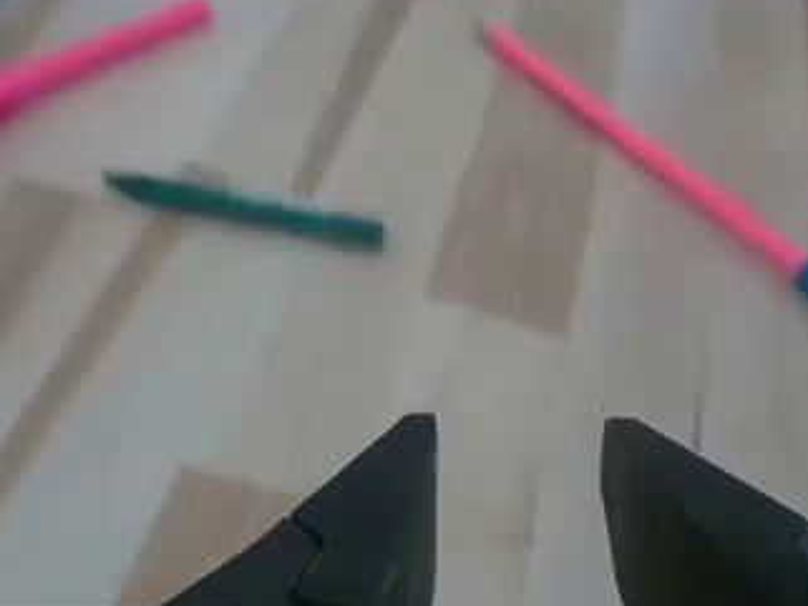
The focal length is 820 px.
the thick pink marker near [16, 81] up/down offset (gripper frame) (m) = 0.031 up
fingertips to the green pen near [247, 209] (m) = 0.171
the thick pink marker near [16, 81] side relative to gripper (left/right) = left
